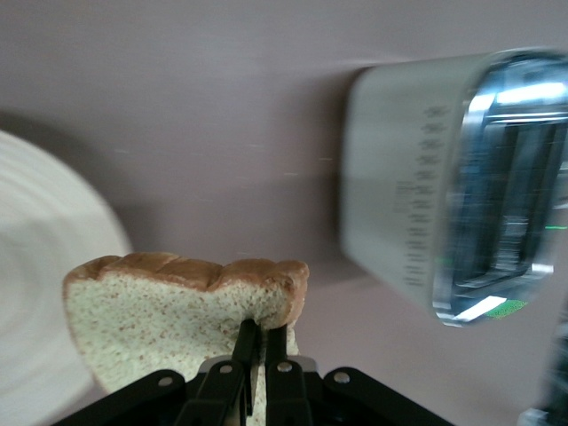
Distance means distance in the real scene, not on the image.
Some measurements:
line length the spot at pixel 37,341 to the spot at pixel 105,238:
0.12 m.
line length the spot at pixel 403,181 to the spot at pixel 32,217:
0.33 m.
line length the spot at pixel 378,180 to the spot at pixel 379,44:
0.16 m.
depth to the spot at pixel 32,217:
0.29 m.
